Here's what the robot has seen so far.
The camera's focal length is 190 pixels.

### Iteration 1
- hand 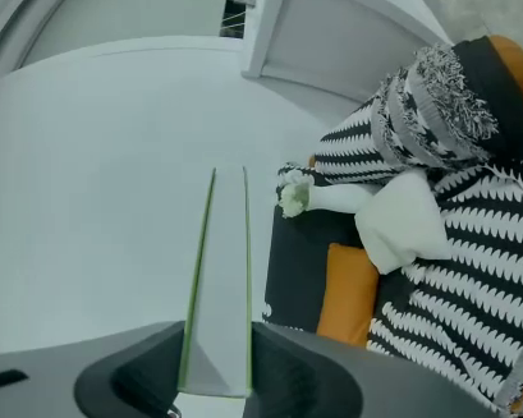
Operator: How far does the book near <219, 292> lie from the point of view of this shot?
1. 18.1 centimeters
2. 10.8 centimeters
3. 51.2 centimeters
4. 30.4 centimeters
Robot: 2.
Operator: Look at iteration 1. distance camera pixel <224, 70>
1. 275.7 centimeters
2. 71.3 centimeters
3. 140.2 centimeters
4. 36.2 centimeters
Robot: 2.
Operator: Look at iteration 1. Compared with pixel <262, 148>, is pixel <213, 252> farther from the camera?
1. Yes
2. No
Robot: 2.

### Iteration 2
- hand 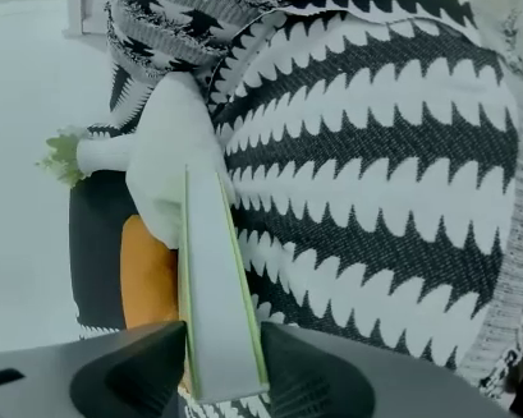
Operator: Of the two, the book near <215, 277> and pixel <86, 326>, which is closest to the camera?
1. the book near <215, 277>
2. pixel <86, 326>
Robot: 1.

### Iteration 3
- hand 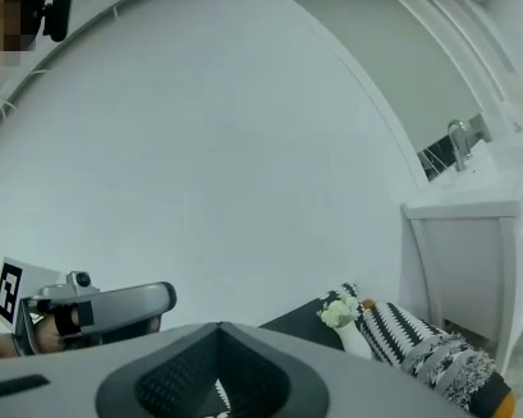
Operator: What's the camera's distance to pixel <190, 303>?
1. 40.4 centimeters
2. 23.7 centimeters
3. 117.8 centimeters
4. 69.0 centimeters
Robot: 4.
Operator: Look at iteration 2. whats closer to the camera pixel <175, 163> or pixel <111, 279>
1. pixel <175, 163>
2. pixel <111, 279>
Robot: 1.
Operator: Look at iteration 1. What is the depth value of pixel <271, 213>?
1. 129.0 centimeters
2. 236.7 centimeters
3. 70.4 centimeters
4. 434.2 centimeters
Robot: 3.
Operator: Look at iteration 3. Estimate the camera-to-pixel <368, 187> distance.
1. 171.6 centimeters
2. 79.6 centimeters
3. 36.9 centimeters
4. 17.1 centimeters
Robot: 2.
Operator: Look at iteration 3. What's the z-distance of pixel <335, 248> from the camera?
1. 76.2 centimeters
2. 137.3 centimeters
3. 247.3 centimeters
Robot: 1.
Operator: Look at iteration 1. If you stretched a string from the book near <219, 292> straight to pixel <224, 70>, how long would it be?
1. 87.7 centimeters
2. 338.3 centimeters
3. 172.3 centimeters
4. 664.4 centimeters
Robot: 1.
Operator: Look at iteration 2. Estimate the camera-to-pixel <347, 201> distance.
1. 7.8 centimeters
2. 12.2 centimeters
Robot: 2.
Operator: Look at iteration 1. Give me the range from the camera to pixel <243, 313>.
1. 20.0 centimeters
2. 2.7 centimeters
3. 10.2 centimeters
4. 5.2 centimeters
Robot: 3.
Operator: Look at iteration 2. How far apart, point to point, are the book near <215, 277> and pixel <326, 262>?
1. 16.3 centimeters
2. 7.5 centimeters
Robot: 2.
